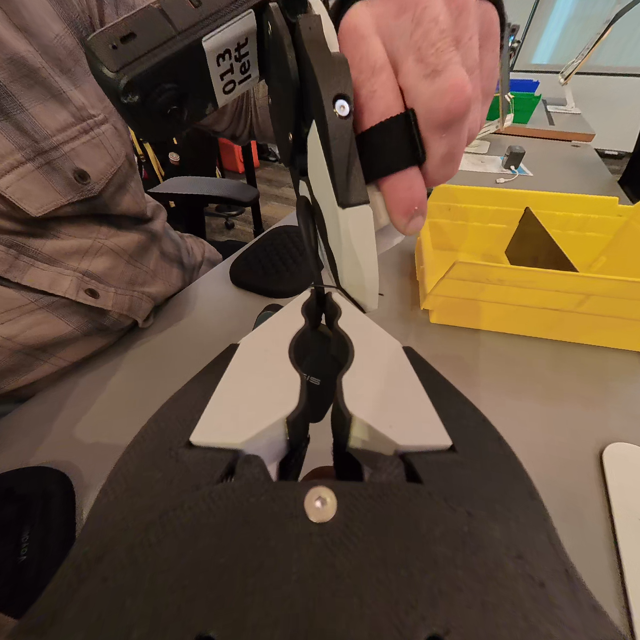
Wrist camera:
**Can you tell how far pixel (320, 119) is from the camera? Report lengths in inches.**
4.4 inches

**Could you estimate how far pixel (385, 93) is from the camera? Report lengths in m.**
0.114 meters

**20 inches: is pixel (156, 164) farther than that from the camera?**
Yes

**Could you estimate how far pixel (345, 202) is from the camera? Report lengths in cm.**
11.8 centimeters

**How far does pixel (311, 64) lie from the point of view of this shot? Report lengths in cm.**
10.4 centimeters

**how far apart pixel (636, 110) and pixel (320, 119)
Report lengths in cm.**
539.9 centimeters

